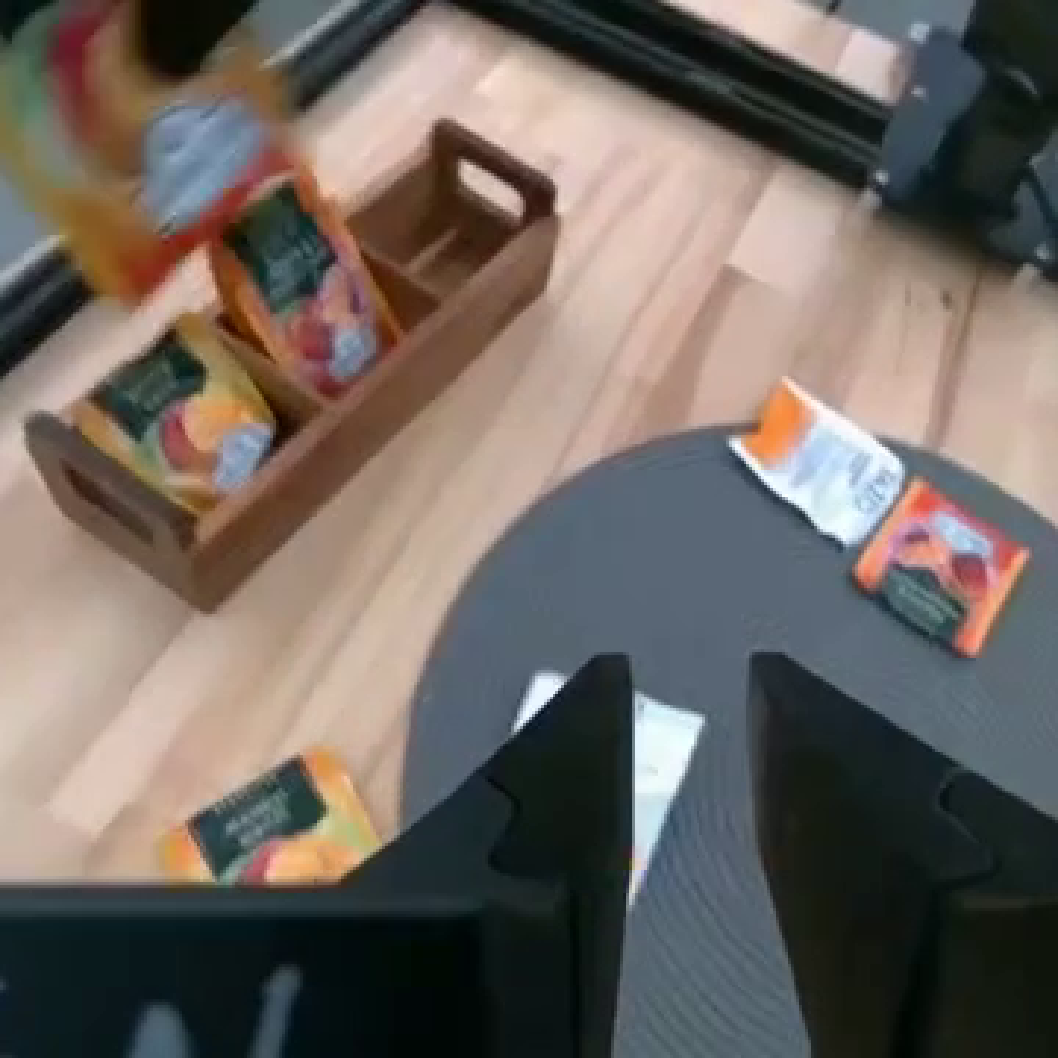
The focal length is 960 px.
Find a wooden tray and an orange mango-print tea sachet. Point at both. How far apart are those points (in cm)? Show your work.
Wooden tray: pixel (459, 251), depth: about 48.9 cm
Orange mango-print tea sachet: pixel (941, 568), depth: about 45.0 cm
Offset across the image: about 28.5 cm
Depth offset = 48.9 - 45.0 = 3.9 cm
Distance = sqrt(offset across the image^2 + depth offset^2) = sqrt(28.5^2 + 3.9^2) = 28.8 cm
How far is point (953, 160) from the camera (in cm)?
56.2
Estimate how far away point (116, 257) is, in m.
0.176
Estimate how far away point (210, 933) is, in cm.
3.4
